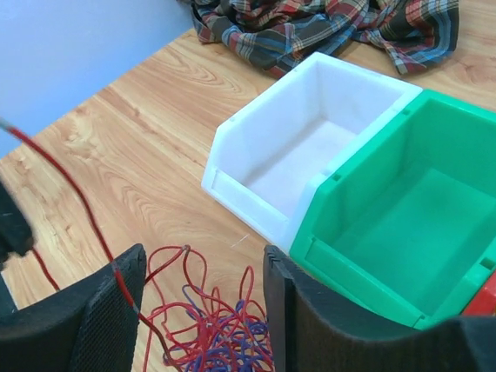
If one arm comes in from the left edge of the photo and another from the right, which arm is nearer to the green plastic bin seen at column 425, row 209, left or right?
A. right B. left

A

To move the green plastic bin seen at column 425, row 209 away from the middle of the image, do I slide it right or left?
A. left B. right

B

